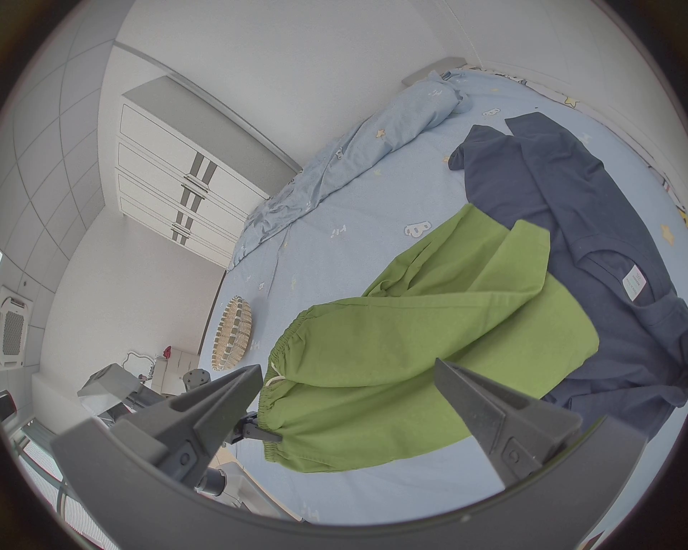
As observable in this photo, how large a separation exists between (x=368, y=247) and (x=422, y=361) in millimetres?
265

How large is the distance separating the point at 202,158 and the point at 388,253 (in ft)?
4.860

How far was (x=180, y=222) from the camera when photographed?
5.021ft

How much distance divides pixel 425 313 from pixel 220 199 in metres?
1.711

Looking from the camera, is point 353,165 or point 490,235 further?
point 353,165

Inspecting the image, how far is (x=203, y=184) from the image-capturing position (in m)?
1.170

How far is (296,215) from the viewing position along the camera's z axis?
29.15 inches

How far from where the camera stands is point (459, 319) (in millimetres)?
167

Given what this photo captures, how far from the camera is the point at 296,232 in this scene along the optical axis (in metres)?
0.693

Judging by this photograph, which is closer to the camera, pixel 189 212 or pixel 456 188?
pixel 456 188

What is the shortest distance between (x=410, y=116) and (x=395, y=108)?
3.97 inches

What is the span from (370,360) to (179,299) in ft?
10.438

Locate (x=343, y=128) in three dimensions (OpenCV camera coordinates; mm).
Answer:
(2, -1178, 1247)

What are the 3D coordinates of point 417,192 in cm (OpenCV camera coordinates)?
(16.1, -17.8, 36.2)

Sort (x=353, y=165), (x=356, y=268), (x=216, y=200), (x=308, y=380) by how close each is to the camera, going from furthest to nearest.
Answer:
(x=216, y=200) > (x=353, y=165) > (x=356, y=268) > (x=308, y=380)

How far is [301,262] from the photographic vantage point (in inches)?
22.02

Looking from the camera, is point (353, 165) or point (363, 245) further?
point (353, 165)

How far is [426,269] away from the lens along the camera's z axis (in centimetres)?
26.6

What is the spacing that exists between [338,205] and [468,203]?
396mm

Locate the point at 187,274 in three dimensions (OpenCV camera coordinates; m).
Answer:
(-2.292, -0.011, 2.248)

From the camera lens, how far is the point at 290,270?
0.585 metres

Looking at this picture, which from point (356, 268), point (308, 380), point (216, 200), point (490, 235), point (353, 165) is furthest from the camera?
point (216, 200)

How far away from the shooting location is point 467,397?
0.057m
